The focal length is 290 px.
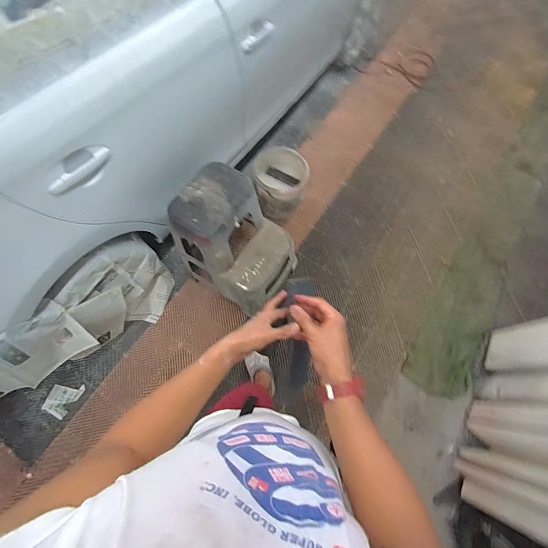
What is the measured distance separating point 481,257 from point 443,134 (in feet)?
2.822

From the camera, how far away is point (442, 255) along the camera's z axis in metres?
1.771

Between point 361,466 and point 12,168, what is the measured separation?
3.479 feet

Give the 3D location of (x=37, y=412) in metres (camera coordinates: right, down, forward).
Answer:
(-1.119, 0.654, 1.393)

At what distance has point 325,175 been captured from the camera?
195.5 centimetres

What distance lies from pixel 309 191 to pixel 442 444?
5.082 feet

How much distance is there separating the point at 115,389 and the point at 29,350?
0.541 m

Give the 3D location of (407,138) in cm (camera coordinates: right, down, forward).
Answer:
(91.4, -92.7, 201.1)

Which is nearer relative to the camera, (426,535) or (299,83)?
(426,535)

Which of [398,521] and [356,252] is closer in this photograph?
[398,521]

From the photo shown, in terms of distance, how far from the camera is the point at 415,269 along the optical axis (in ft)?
5.671

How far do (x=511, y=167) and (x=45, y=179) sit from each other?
2.431 metres

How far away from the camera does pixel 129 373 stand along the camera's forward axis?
59.52 inches

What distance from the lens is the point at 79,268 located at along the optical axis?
1.066 metres

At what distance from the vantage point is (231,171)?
3.855 feet

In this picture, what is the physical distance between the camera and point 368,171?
197.0cm

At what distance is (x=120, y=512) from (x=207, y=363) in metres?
0.279

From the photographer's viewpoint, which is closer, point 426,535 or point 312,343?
point 426,535

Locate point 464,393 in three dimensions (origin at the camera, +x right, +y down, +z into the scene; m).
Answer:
(0.952, 0.595, 1.470)

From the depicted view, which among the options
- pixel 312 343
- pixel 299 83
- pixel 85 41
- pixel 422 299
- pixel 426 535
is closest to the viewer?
pixel 426 535

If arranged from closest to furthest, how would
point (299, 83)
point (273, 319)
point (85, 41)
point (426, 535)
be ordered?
point (426, 535), point (273, 319), point (85, 41), point (299, 83)

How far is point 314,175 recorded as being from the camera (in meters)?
1.953

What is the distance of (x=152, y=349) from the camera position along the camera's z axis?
155.5 centimetres
